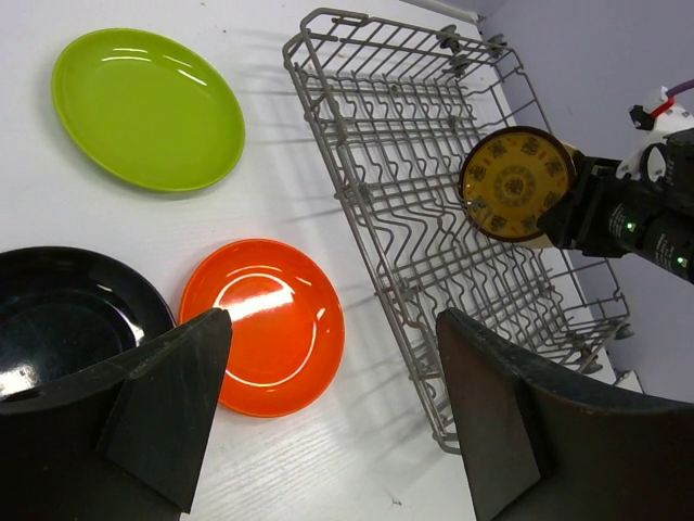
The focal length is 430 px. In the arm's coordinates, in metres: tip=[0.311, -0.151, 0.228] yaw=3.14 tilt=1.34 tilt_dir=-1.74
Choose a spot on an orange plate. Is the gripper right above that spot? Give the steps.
Orange plate: pixel (280, 301)
Where the gripper would land: (176, 383)
Offset right in the image ≈ 0.079 m
Offset up in the image ≈ 0.077 m
Image right, in the arm's axes = (cos(yaw), sin(yaw)) = (cos(3.14), sin(3.14)) = (-1.000, 0.002)
Image up, in the arm's axes = (-sin(yaw), cos(yaw)) = (-0.002, -1.000)
Move = offset right · image right + offset up · image up = 0.079 · (-1.000, 0.002) + 0.077 · (-0.002, -1.000) = (-0.079, -0.077) m
Target = tip + move = (0.311, -0.151) + (-0.079, -0.077) = (0.232, -0.228) m
Length of the move = √((-0.079)² + (-0.077)²) = 0.110 m
Lined up (within 0.02 m)? 0.110 ≥ 0.02, so no
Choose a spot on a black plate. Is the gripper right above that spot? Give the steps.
Black plate: pixel (76, 308)
Where the gripper would land: (176, 383)
Offset right in the image ≈ -0.074 m
Offset up in the image ≈ 0.043 m
Image right, in the arm's axes = (cos(yaw), sin(yaw)) = (cos(3.14), sin(3.14)) = (-1.000, 0.002)
Image up, in the arm's axes = (-sin(yaw), cos(yaw)) = (-0.002, -1.000)
Move = offset right · image right + offset up · image up = -0.074 · (-1.000, 0.002) + 0.043 · (-0.002, -1.000) = (0.074, -0.043) m
Target = tip + move = (0.311, -0.151) + (0.074, -0.043) = (0.385, -0.194) m
Length of the move = √(0.074² + (-0.043)²) = 0.086 m
Lined up (within 0.02 m)? 0.086 ≥ 0.02, so no
